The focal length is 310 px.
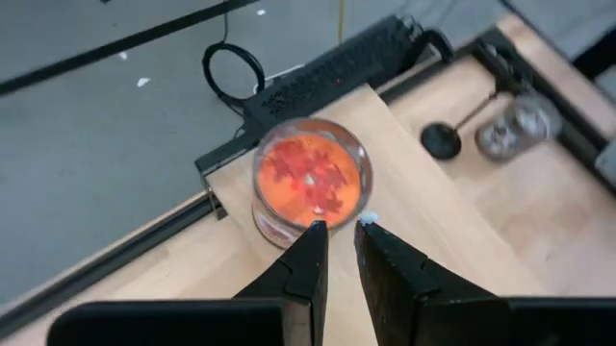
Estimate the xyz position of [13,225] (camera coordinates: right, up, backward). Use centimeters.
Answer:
(-108.2, -18.0, -112.4)

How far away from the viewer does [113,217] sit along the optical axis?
1195mm

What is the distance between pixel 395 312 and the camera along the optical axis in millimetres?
70

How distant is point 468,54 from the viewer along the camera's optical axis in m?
0.582

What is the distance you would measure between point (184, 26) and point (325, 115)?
5.179 ft

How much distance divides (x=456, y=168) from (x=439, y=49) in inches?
8.59

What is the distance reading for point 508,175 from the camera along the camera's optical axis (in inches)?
19.69

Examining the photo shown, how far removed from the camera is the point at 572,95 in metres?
0.588

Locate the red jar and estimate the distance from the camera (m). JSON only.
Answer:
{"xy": [310, 183], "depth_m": 0.188}

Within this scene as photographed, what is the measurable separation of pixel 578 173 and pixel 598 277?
17.3cm

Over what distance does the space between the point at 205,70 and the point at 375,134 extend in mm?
1227

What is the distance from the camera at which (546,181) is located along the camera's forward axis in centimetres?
51.0

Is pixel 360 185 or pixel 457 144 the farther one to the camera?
pixel 457 144

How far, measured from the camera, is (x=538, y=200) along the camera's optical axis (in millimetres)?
493

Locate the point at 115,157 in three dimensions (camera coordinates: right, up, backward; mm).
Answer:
(-805, 79, -1279)

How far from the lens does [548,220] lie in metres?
0.482

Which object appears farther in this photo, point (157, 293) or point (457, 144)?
point (457, 144)

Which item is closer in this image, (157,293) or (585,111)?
(157,293)
